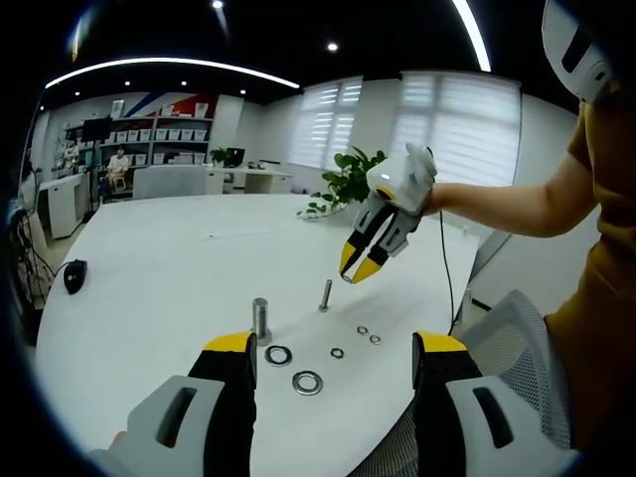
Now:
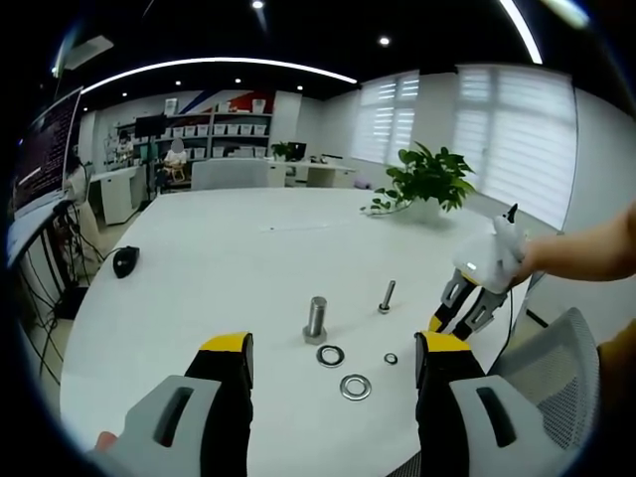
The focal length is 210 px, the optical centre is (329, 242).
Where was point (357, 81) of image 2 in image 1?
[299, 86]
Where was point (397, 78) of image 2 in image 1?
[339, 83]
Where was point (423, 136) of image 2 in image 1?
[361, 141]
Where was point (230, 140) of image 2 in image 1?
[170, 146]
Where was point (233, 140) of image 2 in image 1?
[173, 146]
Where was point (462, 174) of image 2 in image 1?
hidden
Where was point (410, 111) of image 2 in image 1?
[350, 116]
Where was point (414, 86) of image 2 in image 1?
[356, 92]
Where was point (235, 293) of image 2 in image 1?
[180, 302]
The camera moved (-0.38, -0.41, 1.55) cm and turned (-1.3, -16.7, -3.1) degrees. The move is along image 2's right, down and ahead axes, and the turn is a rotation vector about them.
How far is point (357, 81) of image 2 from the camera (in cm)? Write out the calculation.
In image 1: (299, 86)
Lens distortion: too large to triangulate
Depth by eye ~ 369.7 cm
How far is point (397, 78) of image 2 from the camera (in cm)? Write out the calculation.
In image 1: (339, 83)
Lens distortion: too large to triangulate
Depth by eye ~ 284.3 cm
